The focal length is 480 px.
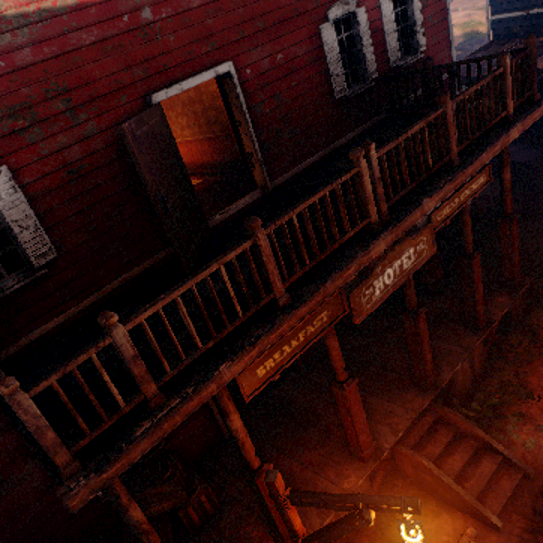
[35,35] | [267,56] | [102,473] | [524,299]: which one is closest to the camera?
[102,473]

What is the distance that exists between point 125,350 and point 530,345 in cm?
955

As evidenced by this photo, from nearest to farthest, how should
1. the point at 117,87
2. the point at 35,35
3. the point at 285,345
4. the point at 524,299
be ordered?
the point at 285,345 < the point at 35,35 < the point at 117,87 < the point at 524,299

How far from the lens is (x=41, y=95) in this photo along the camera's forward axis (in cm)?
650

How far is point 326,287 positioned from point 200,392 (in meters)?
2.08

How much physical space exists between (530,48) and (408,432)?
701 cm

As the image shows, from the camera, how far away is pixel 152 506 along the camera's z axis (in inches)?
289

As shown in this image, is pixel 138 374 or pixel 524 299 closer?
pixel 138 374

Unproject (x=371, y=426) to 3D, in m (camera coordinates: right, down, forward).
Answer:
(1.80, 2.88, 8.70)

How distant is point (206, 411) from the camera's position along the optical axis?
30.0 feet

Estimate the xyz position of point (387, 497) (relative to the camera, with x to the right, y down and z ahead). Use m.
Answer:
(1.24, 2.45, 5.07)

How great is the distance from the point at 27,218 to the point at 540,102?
888 cm

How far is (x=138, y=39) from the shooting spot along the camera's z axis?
7.38 meters

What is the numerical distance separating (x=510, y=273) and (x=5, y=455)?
10.5m

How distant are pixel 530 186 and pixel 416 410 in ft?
38.1

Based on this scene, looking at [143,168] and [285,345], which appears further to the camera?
[143,168]

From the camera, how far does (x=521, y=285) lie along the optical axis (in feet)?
36.5

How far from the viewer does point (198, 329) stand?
19.0 ft

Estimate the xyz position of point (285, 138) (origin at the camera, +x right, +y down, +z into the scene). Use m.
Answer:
(0.24, -2.52, 9.61)

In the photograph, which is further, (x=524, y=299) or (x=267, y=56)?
(x=524, y=299)

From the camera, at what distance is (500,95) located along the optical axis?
872 cm

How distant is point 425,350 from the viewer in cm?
885

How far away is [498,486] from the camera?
7918mm
